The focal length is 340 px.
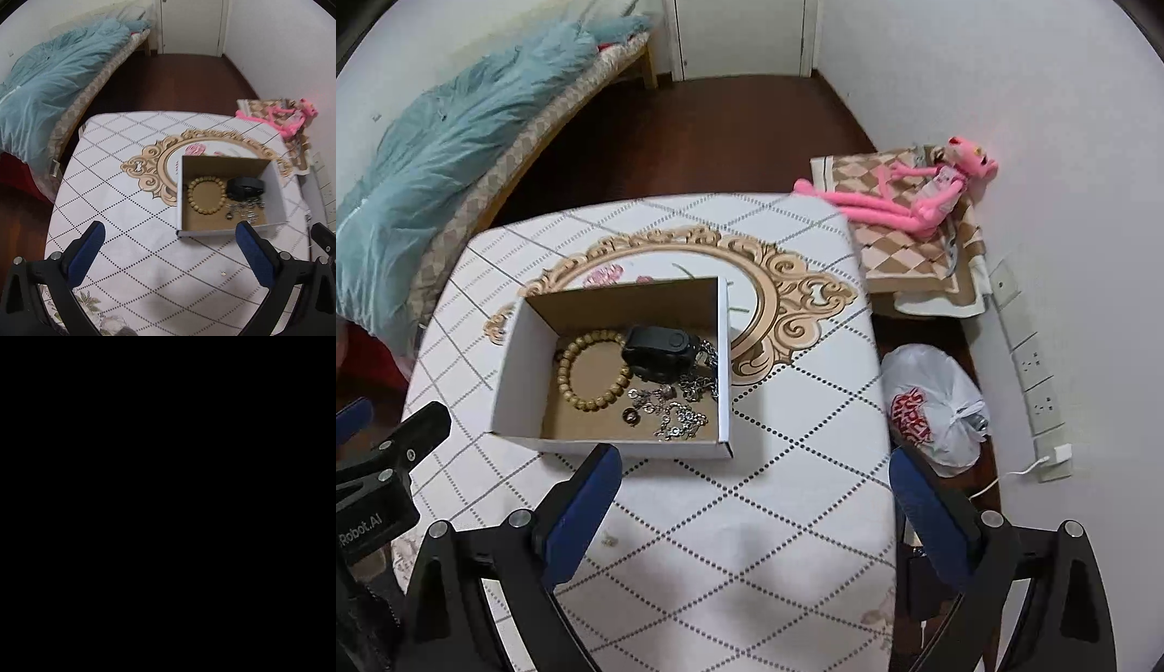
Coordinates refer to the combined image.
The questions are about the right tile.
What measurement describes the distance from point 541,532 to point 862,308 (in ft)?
0.983

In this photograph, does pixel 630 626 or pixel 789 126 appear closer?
pixel 630 626

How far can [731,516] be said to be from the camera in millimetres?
218

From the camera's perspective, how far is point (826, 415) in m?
0.254

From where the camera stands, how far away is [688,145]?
4.066 ft

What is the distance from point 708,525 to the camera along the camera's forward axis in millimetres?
215

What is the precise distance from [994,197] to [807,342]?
0.595 meters

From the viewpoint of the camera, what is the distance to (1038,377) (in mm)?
431

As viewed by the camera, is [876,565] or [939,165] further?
[939,165]

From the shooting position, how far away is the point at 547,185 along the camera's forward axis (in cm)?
115.7

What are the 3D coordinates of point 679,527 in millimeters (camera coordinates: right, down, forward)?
(-52, 140, 214)

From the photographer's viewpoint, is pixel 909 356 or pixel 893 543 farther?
pixel 909 356

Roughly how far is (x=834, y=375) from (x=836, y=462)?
0.236 ft

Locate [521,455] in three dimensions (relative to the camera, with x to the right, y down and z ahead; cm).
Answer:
(-20.6, 10.4, 23.5)

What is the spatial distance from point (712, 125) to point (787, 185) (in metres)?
0.608

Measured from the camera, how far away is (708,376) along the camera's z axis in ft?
0.878

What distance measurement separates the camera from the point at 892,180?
71.7 centimetres

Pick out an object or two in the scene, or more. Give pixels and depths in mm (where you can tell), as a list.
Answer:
- white plastic bag [935,408]: 509 mm
- wooden bead bracelet [591,370]
- black watch [661,351]: 225 mm
- open cardboard box [520,370]: 225 mm
- pink plush toy [932,217]: 536 mm
- wall power strip [1034,381]: 444 mm
